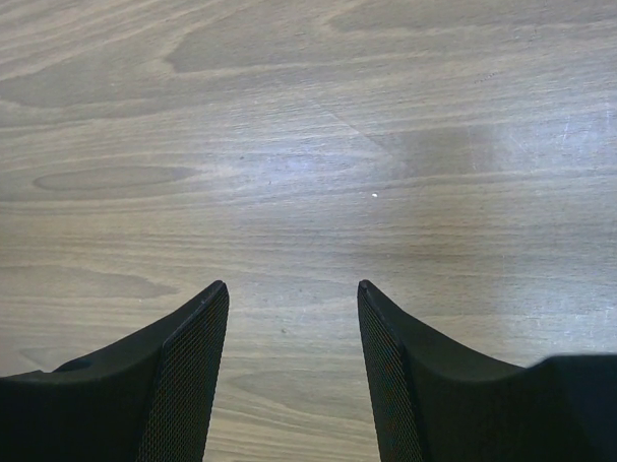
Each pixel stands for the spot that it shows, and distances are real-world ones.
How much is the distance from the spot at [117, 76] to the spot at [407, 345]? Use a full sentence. The straight-line distance between the spot at [117, 76] and the spot at [407, 345] is 0.267m.
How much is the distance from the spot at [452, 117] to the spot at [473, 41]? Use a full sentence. The straight-line distance between the spot at [452, 117] and the spot at [473, 41] is 0.036m.
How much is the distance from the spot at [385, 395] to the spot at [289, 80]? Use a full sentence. The straight-line distance between the spot at [385, 395] and the spot at [289, 80] is 0.180m.
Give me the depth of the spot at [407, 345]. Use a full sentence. As far as I can tell, the spot at [407, 345] is 0.085m from the camera.
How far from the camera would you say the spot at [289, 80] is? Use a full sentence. The camera sees the spot at [289, 80] at a depth of 0.224m.
